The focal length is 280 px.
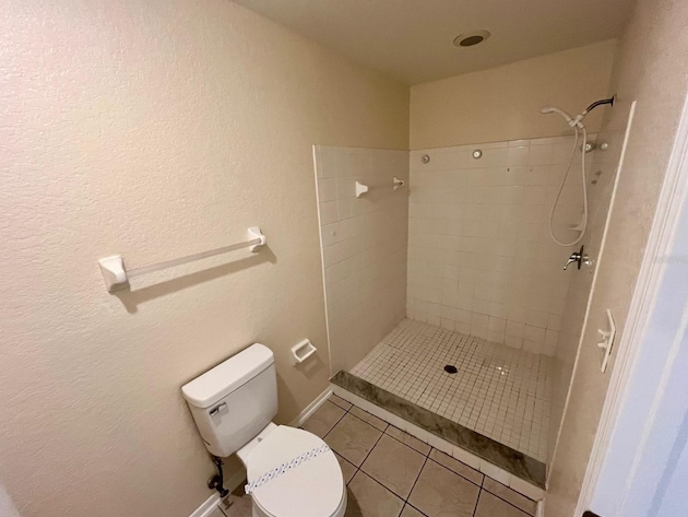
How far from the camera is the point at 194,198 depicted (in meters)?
1.09

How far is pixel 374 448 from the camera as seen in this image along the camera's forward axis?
5.25ft

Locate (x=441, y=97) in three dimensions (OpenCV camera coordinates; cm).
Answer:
(74, -121, 213)

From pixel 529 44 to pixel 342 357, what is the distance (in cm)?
223

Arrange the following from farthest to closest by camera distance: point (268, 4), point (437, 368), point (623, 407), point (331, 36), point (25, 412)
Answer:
point (437, 368), point (331, 36), point (268, 4), point (25, 412), point (623, 407)

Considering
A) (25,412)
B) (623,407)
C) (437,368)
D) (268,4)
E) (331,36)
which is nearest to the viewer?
(623,407)

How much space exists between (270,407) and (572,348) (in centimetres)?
138

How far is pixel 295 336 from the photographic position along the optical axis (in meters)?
1.64

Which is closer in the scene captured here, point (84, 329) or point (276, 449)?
point (84, 329)

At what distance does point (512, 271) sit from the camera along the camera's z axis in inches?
85.1

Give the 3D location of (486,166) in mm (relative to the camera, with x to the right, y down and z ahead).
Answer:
(1055, -680, 2086)

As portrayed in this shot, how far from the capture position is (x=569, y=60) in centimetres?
167

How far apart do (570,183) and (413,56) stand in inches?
50.1

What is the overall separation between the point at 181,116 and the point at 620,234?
54.8 inches

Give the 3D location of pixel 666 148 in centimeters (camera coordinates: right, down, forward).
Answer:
(53, -18, 46)

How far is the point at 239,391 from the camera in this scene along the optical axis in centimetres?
119

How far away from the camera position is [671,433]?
1.24 ft

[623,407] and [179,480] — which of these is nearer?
[623,407]

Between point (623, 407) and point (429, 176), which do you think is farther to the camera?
point (429, 176)

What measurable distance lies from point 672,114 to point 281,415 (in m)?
1.89

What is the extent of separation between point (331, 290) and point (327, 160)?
2.63 feet

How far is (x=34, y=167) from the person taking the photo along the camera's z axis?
2.44ft

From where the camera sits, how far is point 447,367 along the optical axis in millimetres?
2108
